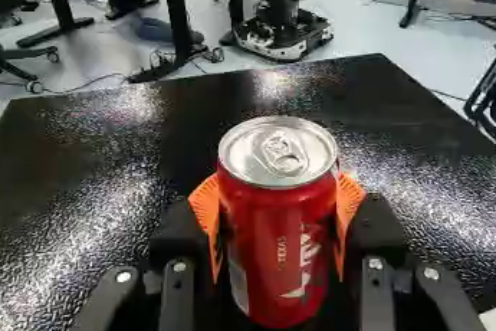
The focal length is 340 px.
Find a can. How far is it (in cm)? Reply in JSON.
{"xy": [279, 160], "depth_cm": 16.1}
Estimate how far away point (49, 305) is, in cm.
19.6
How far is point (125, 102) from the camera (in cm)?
36.8
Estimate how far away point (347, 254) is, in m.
0.134
